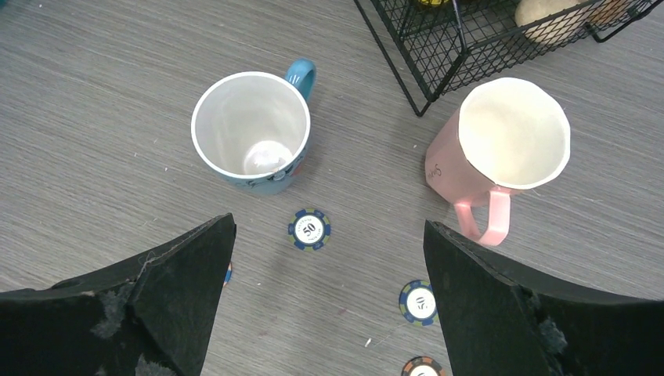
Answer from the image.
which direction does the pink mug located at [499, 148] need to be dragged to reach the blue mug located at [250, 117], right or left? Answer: Left
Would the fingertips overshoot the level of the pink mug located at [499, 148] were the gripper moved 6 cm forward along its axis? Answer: No
